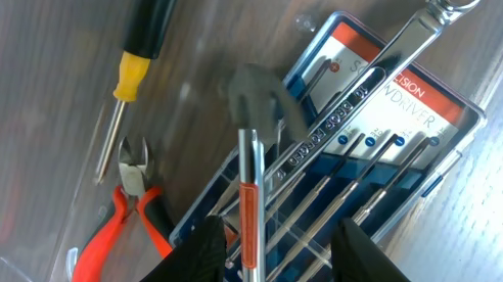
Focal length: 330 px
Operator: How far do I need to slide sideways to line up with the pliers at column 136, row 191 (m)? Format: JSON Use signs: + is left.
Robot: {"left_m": 0.071}
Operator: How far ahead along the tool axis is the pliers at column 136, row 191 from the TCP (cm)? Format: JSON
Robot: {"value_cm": 6.2}
